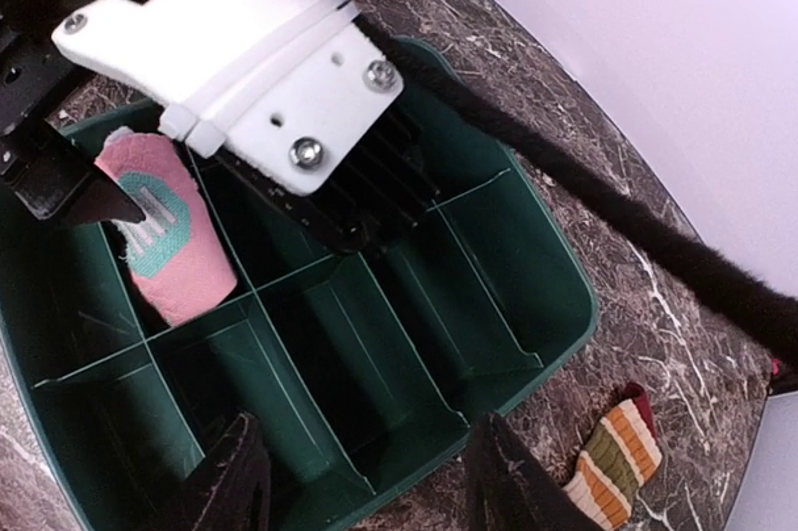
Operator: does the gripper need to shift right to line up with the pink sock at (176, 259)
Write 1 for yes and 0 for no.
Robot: 0
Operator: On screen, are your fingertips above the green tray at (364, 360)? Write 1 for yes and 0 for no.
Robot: 0
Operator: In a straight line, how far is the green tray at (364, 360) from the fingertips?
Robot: ~19.3cm
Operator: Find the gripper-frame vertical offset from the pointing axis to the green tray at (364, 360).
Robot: down 11.0cm
